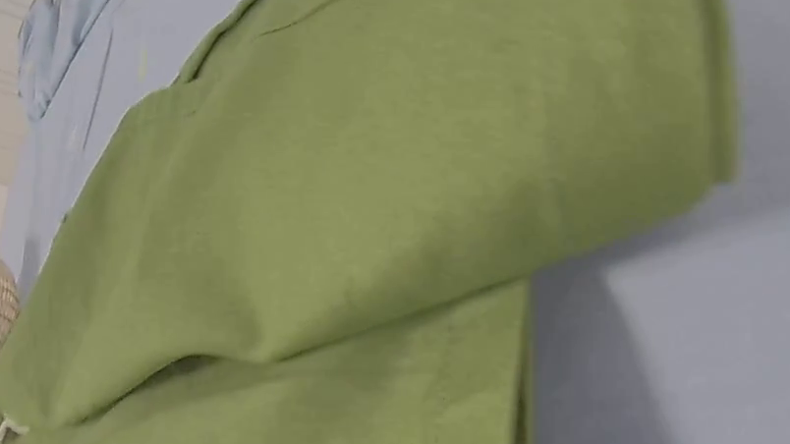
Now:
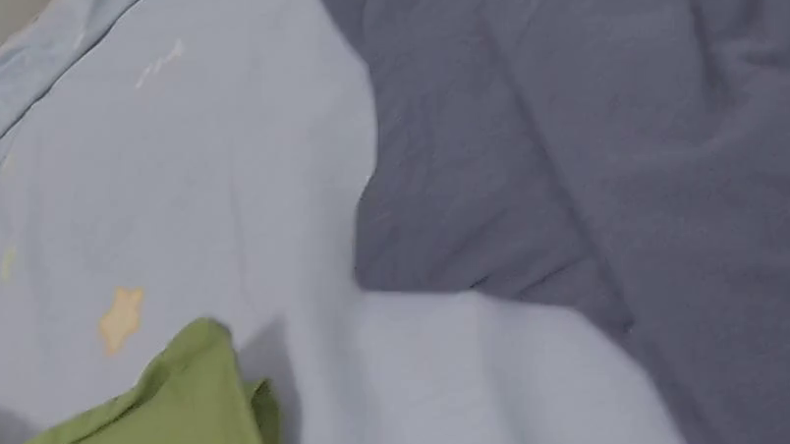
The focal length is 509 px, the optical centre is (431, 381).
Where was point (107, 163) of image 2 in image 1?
out of view
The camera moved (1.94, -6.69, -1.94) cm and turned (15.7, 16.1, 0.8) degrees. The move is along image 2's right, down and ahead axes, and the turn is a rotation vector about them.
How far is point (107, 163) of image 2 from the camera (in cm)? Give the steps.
In image 1: out of view, so can't triangulate
Estimated depth ≈ 29.7 cm
